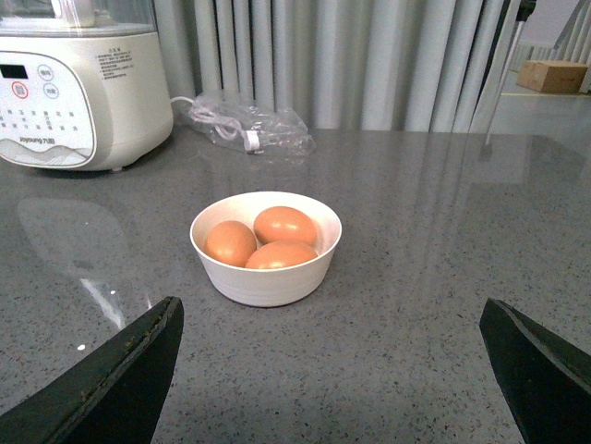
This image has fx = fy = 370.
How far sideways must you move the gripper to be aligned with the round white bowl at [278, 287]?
2.1 centimetres to the left.
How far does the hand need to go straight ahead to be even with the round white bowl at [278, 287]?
12.8 centimetres.
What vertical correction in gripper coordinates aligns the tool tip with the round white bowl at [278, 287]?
9.7 centimetres down.
